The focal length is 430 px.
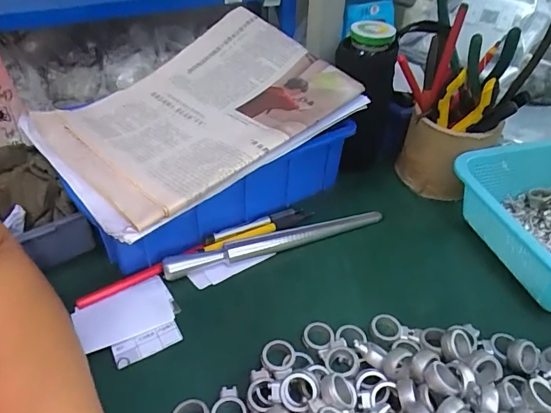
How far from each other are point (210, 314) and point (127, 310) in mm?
74

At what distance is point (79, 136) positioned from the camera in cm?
41.8

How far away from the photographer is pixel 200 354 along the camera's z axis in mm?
348

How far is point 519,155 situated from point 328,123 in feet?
0.722

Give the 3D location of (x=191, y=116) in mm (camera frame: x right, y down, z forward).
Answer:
(-88, -94, 445)

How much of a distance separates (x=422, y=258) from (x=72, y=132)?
37.7 centimetres

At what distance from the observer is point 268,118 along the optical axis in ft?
1.420

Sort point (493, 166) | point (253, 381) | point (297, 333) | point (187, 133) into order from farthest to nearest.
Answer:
point (493, 166) > point (187, 133) > point (297, 333) > point (253, 381)

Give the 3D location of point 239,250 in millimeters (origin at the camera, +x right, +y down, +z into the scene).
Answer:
(-36, 43, 418)

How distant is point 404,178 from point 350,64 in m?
0.156

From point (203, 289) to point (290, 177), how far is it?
0.483ft

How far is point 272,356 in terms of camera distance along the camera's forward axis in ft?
1.126

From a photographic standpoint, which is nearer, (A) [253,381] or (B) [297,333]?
(A) [253,381]

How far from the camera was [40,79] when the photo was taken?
6.585 ft

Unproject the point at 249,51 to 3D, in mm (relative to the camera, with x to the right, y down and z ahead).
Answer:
(-30, -183, 504)

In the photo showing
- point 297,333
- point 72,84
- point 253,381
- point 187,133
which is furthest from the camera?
point 72,84

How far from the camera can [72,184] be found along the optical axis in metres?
0.375

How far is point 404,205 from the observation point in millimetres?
517

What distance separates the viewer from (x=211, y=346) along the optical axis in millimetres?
353

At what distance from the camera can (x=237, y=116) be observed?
0.442 m

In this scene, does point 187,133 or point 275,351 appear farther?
point 187,133

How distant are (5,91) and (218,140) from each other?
1.361 metres
